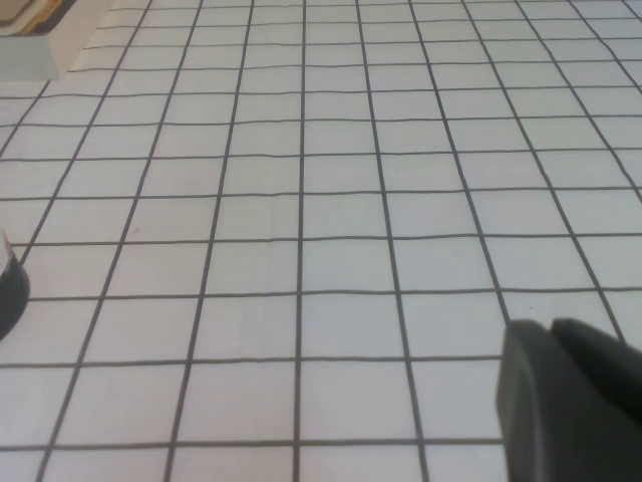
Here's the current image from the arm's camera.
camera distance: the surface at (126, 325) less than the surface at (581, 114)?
yep
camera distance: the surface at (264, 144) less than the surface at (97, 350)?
nope
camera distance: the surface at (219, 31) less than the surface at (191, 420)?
nope
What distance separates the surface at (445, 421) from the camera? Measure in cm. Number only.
24.2
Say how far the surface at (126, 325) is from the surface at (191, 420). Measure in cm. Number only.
6.2
